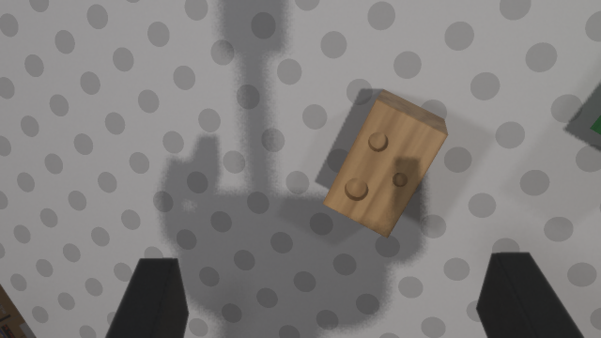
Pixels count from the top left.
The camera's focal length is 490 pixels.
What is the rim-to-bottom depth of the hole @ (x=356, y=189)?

0.3 inches.

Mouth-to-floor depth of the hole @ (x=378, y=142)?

0.3 inches.

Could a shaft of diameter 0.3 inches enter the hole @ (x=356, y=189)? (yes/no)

Yes.

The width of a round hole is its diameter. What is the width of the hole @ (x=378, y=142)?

0.4 inches.

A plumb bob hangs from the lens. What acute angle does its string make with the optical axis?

20 deg.

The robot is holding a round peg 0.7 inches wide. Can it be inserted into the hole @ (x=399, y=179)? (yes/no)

No.

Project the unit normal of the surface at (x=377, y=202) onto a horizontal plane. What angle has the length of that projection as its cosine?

90 deg.

